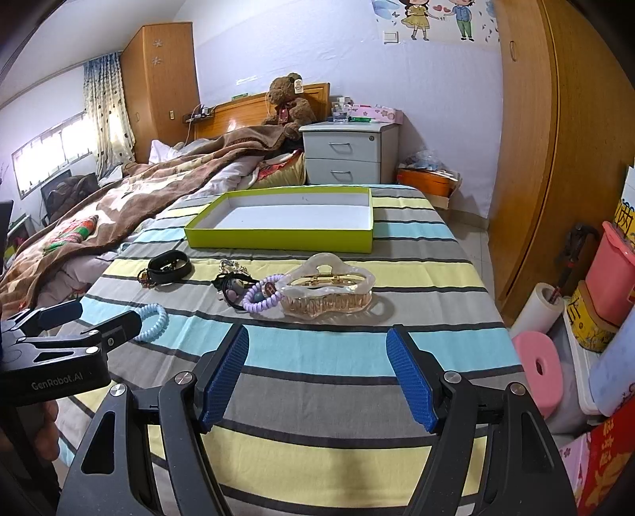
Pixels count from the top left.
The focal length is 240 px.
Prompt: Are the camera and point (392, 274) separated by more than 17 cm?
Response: Yep.

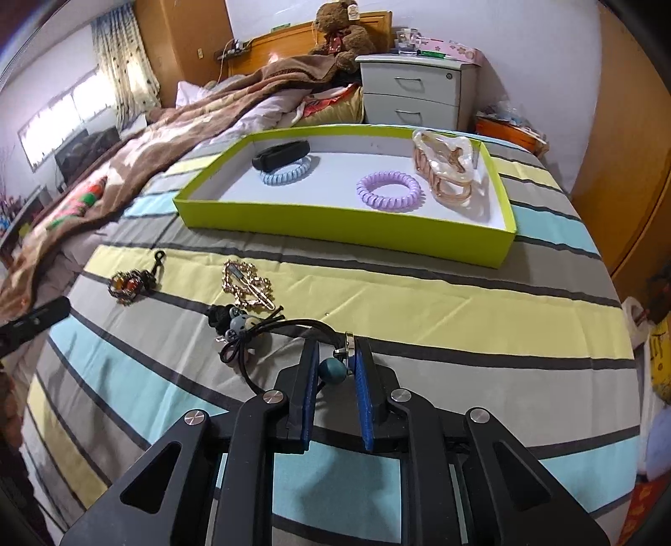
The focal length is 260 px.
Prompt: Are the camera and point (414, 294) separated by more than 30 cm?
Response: Nope.

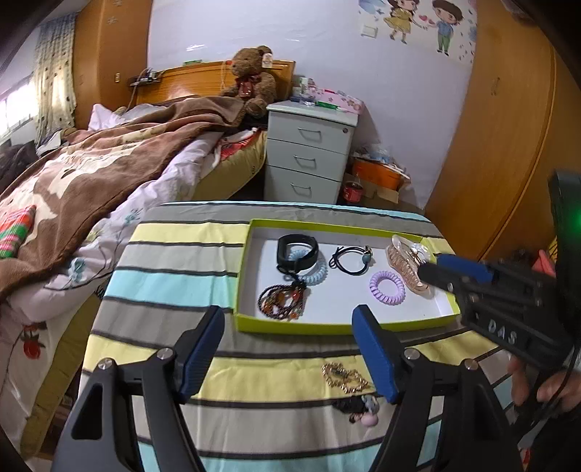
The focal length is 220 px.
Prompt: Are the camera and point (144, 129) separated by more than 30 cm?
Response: Yep.

